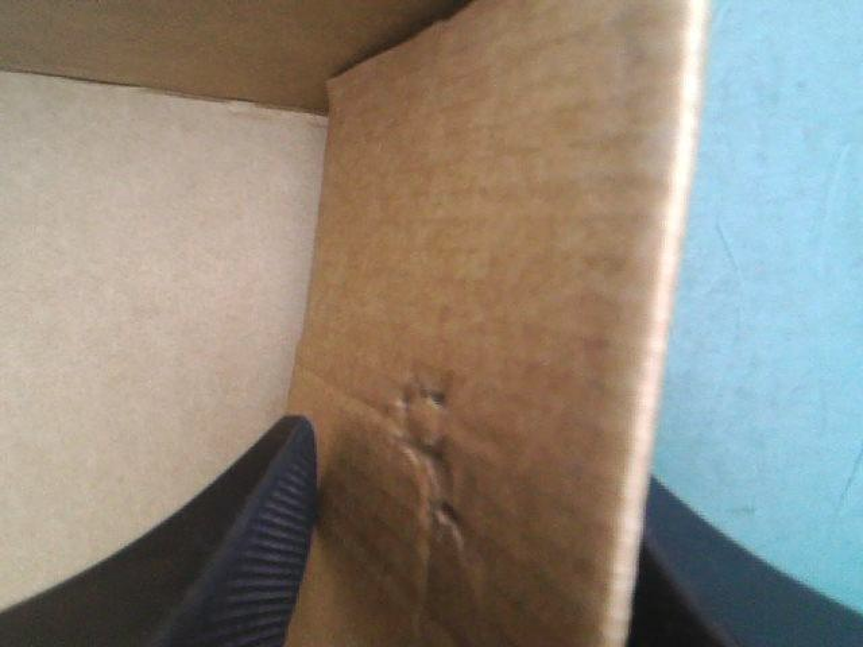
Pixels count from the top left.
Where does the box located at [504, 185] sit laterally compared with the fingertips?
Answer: right by 8 millimeters
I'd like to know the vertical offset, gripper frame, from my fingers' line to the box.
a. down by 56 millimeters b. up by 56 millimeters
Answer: b
